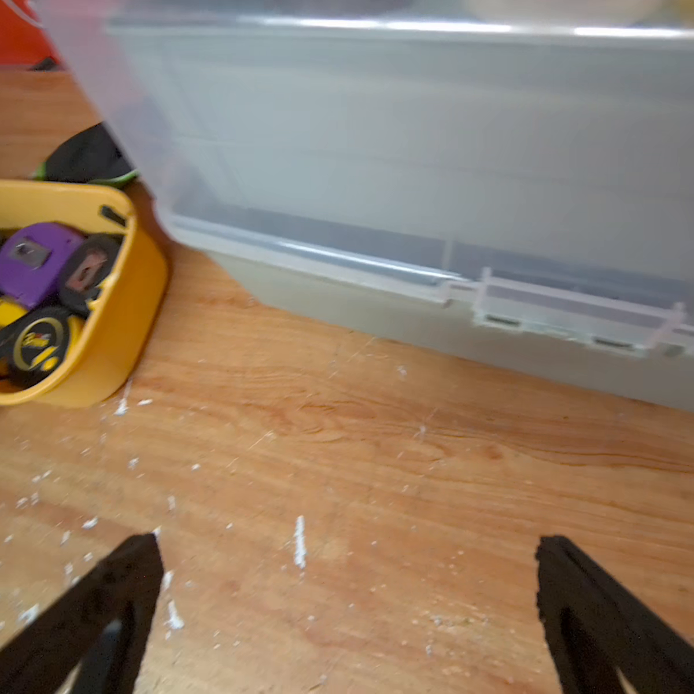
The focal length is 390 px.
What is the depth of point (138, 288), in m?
0.30
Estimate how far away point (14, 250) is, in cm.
34.7
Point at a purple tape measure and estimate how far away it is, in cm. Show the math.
Location: (36, 251)
Edges: (13, 300), (53, 223)
Span in pixels = sqrt((53 - 13)**2 + (300 - 223)**2) = 87 px
True span ~ 7.2 cm
Depth = focal length * true span / span in pixels = 390 * 7.2 / 87 = 32.3 cm
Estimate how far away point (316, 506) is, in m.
0.26
